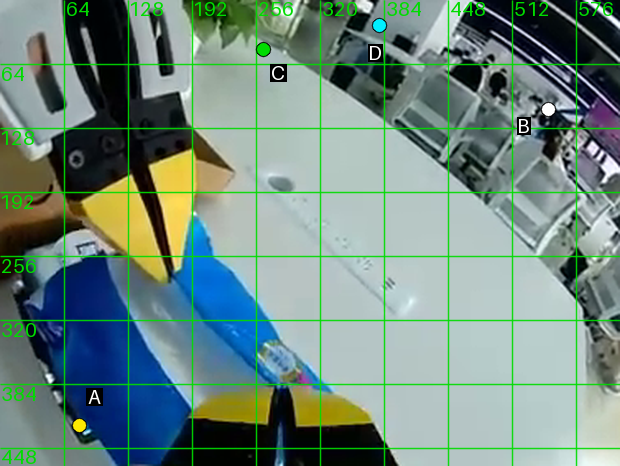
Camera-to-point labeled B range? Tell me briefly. Estimated at 512 centimeters.
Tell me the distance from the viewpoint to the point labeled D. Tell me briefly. 471 centimeters, roughly.
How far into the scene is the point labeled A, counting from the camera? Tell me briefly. Looks like 18 centimeters.
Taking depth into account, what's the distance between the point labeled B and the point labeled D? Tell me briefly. Roughly 355 centimeters in a straight line.
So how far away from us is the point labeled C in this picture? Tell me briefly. Around 106 centimeters.
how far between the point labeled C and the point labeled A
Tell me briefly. It's about 116 centimeters.
